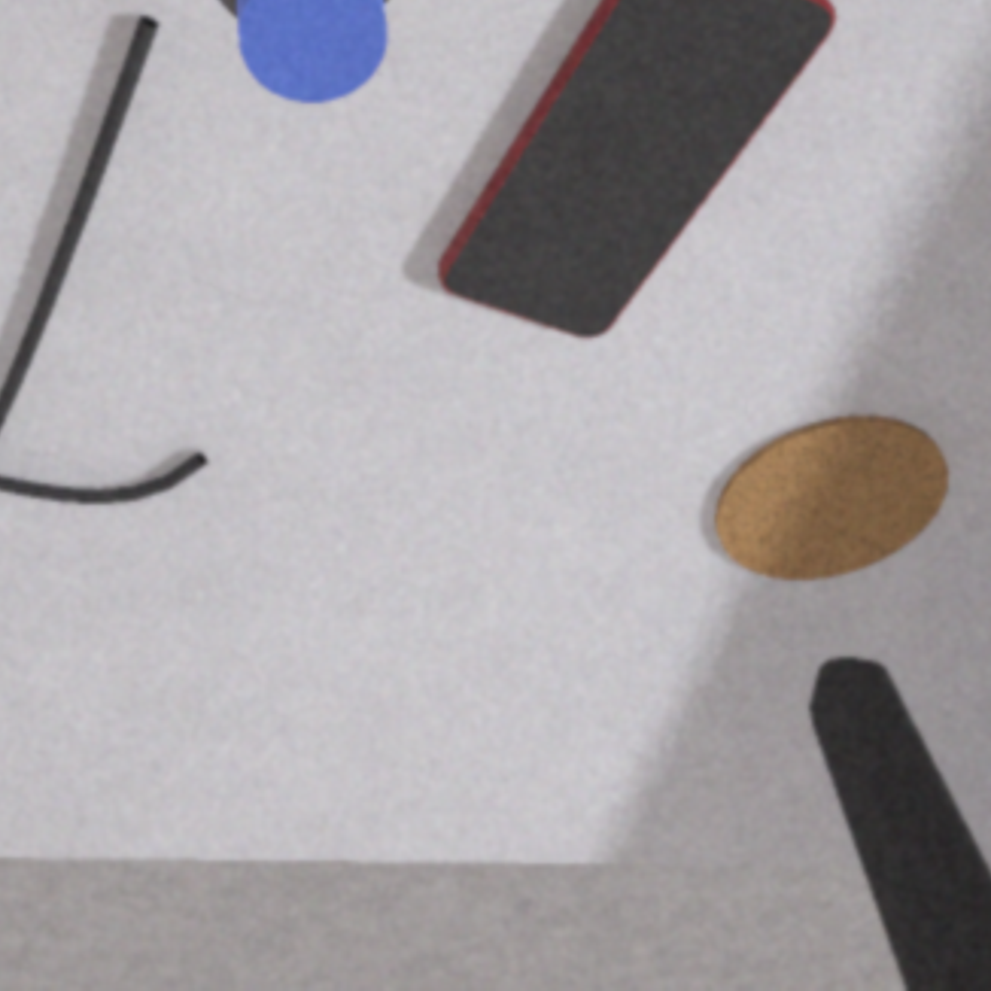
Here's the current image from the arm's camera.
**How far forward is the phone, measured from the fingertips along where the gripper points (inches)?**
Roughly 12.9 inches.

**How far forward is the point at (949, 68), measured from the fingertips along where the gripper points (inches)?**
Roughly 13.4 inches.

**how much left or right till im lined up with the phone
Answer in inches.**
Right by 3.7 inches.

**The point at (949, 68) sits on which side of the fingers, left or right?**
Right.

